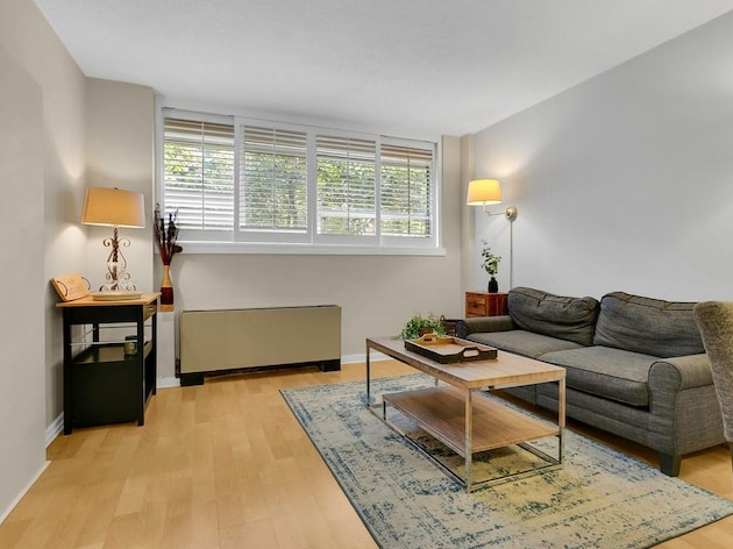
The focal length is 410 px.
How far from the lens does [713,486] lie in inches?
78.8

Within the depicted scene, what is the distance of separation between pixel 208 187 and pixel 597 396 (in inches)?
142

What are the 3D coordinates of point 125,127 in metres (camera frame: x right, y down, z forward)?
(-2.04, -1.24, 3.48)

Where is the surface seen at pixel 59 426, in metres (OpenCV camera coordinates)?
(-2.01, 0.99, 2.71)

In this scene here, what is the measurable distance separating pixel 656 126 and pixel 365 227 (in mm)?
2729

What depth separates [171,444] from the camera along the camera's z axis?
8.24 ft

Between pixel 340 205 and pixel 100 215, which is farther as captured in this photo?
pixel 340 205

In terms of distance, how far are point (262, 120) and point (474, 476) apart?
3654 mm

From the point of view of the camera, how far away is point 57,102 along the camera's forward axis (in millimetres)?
2751

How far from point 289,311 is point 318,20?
248 cm

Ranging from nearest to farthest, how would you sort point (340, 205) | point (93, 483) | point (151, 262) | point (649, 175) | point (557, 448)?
1. point (93, 483)
2. point (557, 448)
3. point (649, 175)
4. point (151, 262)
5. point (340, 205)

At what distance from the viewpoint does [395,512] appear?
5.94 ft

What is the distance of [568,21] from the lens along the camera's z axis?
259 centimetres

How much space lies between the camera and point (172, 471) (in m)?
2.18

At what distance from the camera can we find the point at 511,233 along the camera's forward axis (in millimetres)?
4381

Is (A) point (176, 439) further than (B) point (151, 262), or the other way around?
(B) point (151, 262)

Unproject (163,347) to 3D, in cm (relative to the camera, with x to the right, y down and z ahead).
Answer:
(-183, 66, 374)

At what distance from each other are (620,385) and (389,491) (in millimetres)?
1394

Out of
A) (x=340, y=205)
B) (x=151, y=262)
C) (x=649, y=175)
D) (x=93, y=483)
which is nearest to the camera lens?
(x=93, y=483)

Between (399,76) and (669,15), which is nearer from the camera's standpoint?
(669,15)

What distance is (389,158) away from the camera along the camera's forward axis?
4.77 metres

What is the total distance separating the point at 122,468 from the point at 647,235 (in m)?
3.72

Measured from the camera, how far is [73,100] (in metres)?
3.07
